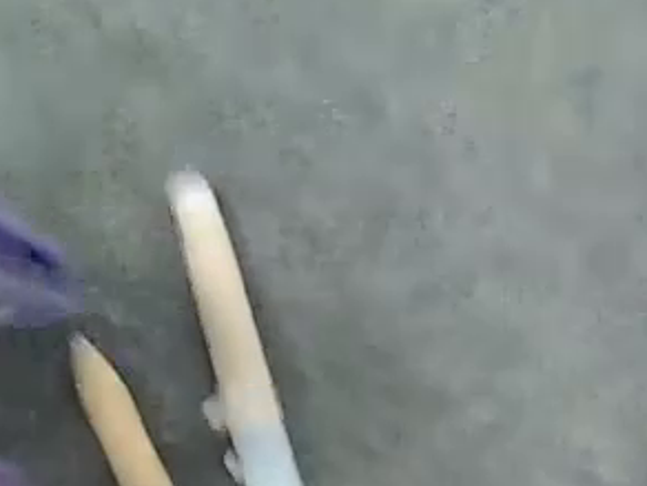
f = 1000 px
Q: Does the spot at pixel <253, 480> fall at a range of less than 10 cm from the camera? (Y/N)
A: N
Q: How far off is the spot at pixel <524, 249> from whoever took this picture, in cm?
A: about 27 cm
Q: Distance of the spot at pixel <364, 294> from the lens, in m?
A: about 0.26 m
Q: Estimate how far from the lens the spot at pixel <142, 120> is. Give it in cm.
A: about 29 cm
